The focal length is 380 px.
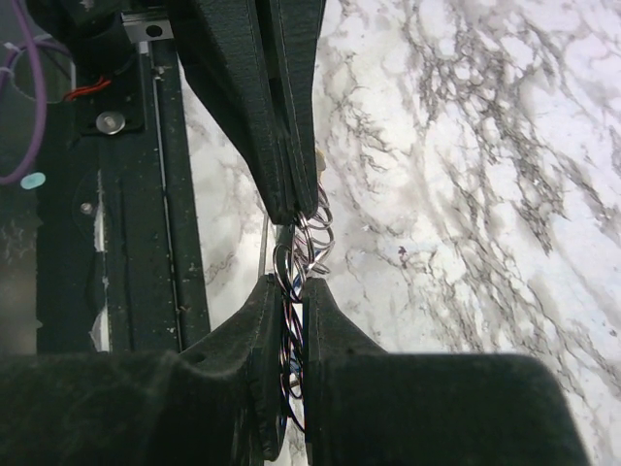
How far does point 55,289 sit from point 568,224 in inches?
21.85

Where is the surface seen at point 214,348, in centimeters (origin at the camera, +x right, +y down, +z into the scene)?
(-2.0, 2.3, 7.9)

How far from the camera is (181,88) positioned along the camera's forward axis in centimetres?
44.8

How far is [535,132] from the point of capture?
0.48 metres

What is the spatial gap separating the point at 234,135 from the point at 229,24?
0.147 ft

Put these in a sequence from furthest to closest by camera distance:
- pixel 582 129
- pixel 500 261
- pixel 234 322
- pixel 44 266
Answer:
pixel 582 129 → pixel 500 261 → pixel 44 266 → pixel 234 322

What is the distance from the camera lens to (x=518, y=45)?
0.52 m

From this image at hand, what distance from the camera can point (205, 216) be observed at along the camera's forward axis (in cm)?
40.1

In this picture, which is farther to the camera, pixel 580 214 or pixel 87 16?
pixel 580 214

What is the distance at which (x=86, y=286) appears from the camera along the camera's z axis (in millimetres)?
364

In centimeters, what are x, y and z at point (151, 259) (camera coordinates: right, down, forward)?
(-16.3, 2.4, 38.2)

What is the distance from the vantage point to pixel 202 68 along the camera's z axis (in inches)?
5.85

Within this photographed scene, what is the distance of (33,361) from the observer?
1.33 inches

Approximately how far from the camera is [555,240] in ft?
1.42

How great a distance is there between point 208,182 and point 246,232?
7.2 centimetres

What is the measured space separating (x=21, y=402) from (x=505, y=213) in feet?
1.56
